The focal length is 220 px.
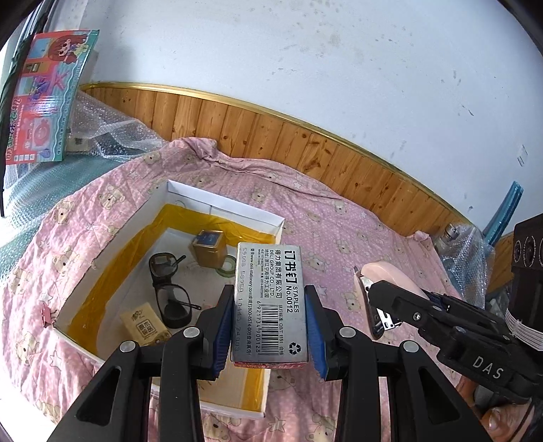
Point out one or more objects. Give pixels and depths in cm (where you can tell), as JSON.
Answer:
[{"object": "gold tin", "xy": [207, 248], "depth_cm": 35.5}, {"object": "wooden wall panel", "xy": [304, 143], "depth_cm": 66.3}, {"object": "tape roll", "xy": [228, 269], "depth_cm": 39.3}, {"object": "small paper packet", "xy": [145, 322], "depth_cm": 24.1}, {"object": "small pink binder clip", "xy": [47, 315]}, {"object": "colourful toy box", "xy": [45, 100]}]

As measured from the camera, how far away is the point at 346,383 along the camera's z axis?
0.053 metres

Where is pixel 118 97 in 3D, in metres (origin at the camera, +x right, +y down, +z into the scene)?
(-0.585, -0.490, 0.586)

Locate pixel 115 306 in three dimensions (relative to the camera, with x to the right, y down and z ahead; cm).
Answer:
(-23.6, 12.5, 24.8)

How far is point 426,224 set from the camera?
2.499 ft

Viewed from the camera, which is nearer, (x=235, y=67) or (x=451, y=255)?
(x=235, y=67)

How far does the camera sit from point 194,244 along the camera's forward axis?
35.8cm

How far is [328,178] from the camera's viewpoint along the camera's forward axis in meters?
0.721

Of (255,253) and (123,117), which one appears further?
(123,117)

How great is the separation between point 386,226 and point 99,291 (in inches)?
35.81

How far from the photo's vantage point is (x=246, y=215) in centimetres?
37.7

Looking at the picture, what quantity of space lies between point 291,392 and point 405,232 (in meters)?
0.801

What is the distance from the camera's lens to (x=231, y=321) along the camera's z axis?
0.097 meters

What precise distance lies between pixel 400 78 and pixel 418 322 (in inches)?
28.25

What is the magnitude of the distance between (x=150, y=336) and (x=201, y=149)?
0.584m

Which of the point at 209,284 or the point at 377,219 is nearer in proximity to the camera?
the point at 209,284

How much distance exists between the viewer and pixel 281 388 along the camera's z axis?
24.9 cm

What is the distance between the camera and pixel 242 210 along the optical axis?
0.372 metres
